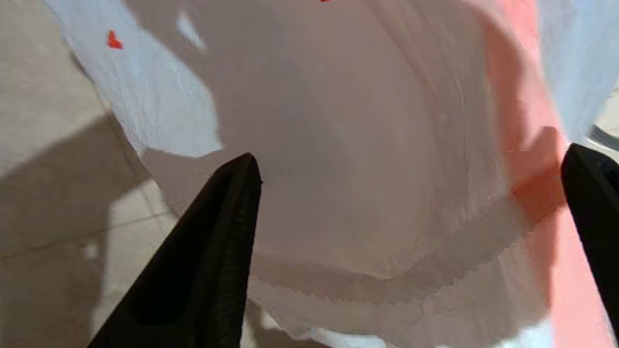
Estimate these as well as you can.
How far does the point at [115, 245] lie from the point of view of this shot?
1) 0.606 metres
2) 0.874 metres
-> 1)
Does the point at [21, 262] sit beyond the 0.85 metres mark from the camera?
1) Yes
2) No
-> 2)
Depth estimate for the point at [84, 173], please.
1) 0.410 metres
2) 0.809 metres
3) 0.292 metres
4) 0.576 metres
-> 4)
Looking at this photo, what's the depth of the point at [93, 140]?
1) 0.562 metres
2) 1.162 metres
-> 1)
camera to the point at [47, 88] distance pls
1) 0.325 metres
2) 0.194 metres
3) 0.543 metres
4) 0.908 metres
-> 3)
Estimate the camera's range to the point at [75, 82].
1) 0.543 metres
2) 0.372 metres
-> 1)
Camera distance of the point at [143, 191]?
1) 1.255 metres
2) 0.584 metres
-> 2)
